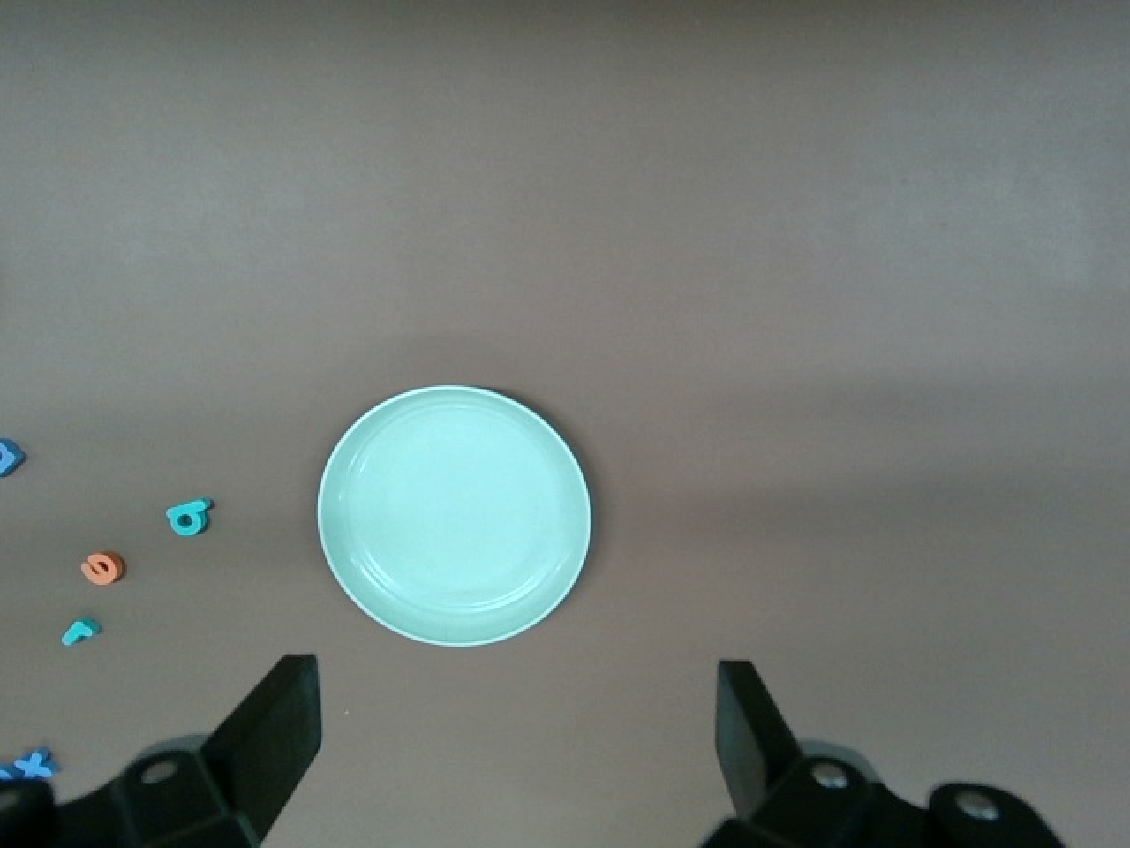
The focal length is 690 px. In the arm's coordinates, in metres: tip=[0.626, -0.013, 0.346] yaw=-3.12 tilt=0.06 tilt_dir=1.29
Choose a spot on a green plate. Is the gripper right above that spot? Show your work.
Green plate: at (452, 514)
Going straight down, the gripper lands at: (557, 432)
Gap right in the picture ~ -0.080 m
Gap up in the picture ~ -0.067 m
Picture right, in the arm's axes = (cos(yaw), sin(yaw)) = (cos(-3.12), sin(-3.12)) = (-1.000, -0.022)
Picture up, in the arm's axes = (-sin(yaw), cos(yaw)) = (0.022, -1.000)
Move = gap right * picture right + gap up * picture up = -0.080 * (-1.000, -0.022) + (-0.067) * (0.022, -1.000) = (0.079, 0.069) m
New position = tip + move = (0.626, -0.013) + (0.079, 0.069) = (0.705, 0.056) m
Distance to move = sqrt(0.079**2 + 0.069**2) = 0.105 m
Lined up (within 0.02 m)? 0.105 >= 0.02, so no
